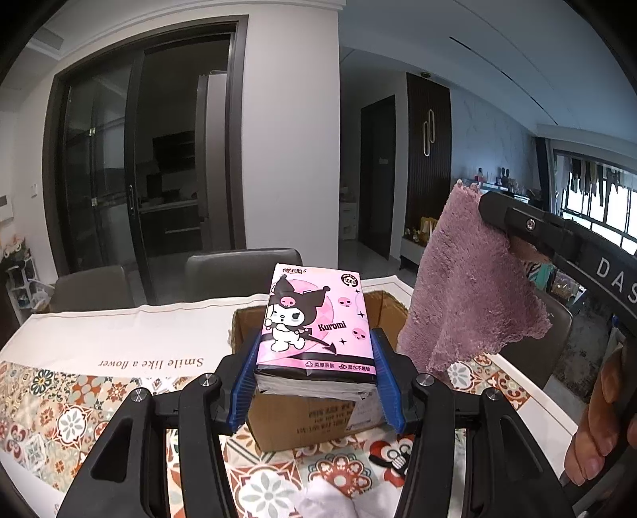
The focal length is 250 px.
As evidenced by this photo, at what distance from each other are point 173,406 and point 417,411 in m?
0.078

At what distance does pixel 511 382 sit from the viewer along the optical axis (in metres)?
0.326

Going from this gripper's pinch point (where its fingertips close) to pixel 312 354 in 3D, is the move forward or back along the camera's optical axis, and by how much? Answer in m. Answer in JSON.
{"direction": "back", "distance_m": 0.035}

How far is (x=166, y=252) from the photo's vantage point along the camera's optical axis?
9.803 ft

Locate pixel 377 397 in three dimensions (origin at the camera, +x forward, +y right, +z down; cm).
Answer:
(25.5, 7.3, 14.8)

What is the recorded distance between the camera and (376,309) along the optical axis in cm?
38.3

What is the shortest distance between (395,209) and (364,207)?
32.55 inches

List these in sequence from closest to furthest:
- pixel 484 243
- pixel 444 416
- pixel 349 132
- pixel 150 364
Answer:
pixel 444 416 < pixel 484 243 < pixel 150 364 < pixel 349 132

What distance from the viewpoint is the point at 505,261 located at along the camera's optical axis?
10.4cm

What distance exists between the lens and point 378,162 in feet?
9.714

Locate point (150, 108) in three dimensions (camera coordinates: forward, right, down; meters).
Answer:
(2.283, -2.325, -2.292)

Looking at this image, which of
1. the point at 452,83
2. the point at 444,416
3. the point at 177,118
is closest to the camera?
the point at 444,416

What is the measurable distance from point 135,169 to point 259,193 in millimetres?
860

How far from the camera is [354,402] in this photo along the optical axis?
0.245 metres

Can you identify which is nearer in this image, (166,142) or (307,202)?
(307,202)

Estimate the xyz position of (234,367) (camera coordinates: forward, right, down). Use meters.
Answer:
(0.080, -0.029, 0.035)

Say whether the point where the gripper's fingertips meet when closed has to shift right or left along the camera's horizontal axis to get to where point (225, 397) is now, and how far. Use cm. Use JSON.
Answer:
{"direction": "left", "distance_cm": 2.8}

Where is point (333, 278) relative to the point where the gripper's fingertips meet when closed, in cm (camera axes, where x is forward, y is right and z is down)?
(0.4, 1.0, -3.1)

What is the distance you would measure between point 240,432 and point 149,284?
1.545 meters

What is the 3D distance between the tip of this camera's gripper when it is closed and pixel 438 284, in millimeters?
82

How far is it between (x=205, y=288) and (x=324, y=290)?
2.089 ft

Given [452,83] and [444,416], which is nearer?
[444,416]

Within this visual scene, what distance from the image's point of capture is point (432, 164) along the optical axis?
7.726 feet

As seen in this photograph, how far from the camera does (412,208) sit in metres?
2.504

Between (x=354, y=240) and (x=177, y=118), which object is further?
(x=354, y=240)

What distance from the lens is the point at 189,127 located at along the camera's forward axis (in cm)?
259.9

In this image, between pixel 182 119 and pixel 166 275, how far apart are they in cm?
212.2
